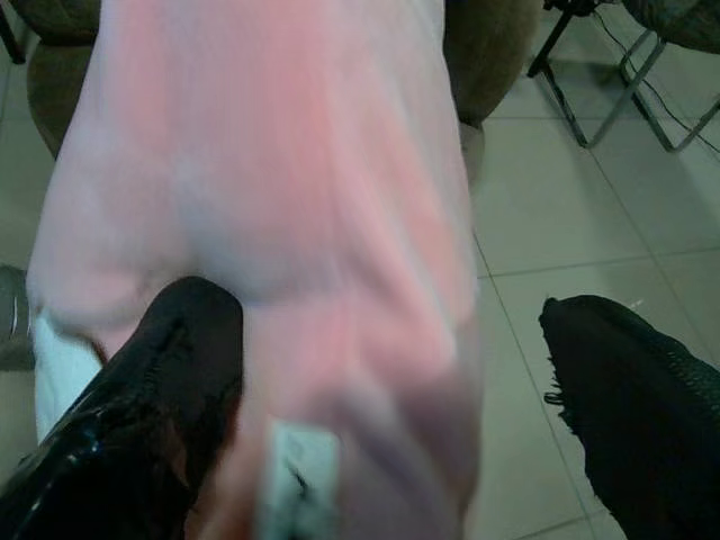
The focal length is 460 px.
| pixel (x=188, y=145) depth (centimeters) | 9.0 |
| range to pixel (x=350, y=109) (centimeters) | 9.1 |
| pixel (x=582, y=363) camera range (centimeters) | 8.4 |
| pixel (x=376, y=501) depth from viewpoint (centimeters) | 8.8 |
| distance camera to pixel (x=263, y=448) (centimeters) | 8.7 |
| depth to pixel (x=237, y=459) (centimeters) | 8.7 |
